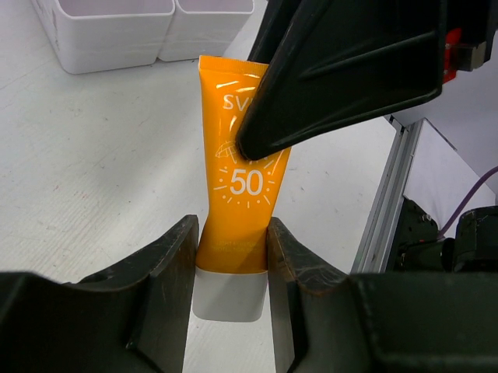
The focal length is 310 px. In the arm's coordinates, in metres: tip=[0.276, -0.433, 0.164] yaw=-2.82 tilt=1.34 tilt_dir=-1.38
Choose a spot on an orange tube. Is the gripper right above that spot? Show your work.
Orange tube: at (241, 186)
Spot straight below the gripper: (232, 223)
Gap right in the image ≈ -0.010 m, ignoring height (the point only appears right of the landing spot because of the viewpoint)
Gap up in the image ≈ 0.007 m
Image right, in the arm's axes = (cos(yaw), sin(yaw)) = (cos(-2.82), sin(-2.82)) = (-0.949, -0.316)
Image up, in the arm's axes = (-sin(yaw), cos(yaw)) = (0.316, -0.949)
Move = gap right × image right + gap up × image up = -0.010 × (-0.949, -0.316) + 0.007 × (0.316, -0.949) = (0.012, -0.003) m
Target = tip + move = (0.276, -0.433) + (0.012, -0.003) = (0.288, -0.436) m
Length of the move = √(0.012² + (-0.003)²) = 0.012 m
Lined up (within 0.02 m)? 0.012 < 0.02, so yes
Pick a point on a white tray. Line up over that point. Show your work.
White tray: at (109, 43)
Spot straight below the gripper: (232, 223)
Gap right in the image ≈ -0.078 m
Gap up in the image ≈ 0.175 m
Image right, in the arm's axes = (cos(yaw), sin(yaw)) = (cos(-2.82), sin(-2.82)) = (-0.949, -0.316)
Image up, in the arm's axes = (-sin(yaw), cos(yaw)) = (0.316, -0.949)
Move = gap right × image right + gap up × image up = -0.078 × (-0.949, -0.316) + 0.175 × (0.316, -0.949) = (0.129, -0.141) m
Target = tip + move = (0.276, -0.433) + (0.129, -0.141) = (0.405, -0.574) m
Length of the move = √(0.129² + (-0.141)²) = 0.191 m
Already lined up (within 0.02 m)? 0.191 ≥ 0.02, so no
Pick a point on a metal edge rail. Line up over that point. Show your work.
Metal edge rail: at (389, 194)
Spot straight below the gripper: (232, 223)
Gap right in the image ≈ 0.322 m
Gap up in the image ≈ 0.132 m
Image right, in the arm's axes = (cos(yaw), sin(yaw)) = (cos(-2.82), sin(-2.82)) = (-0.949, -0.316)
Image up, in the arm's axes = (-sin(yaw), cos(yaw)) = (0.316, -0.949)
Move = gap right × image right + gap up × image up = 0.322 × (-0.949, -0.316) + 0.132 × (0.316, -0.949) = (-0.264, -0.227) m
Target = tip + move = (0.276, -0.433) + (-0.264, -0.227) = (0.012, -0.660) m
Length of the move = √((-0.264)² + (-0.227)²) = 0.348 m
Already lined up (within 0.02 m)? 0.348 ≥ 0.02, so no
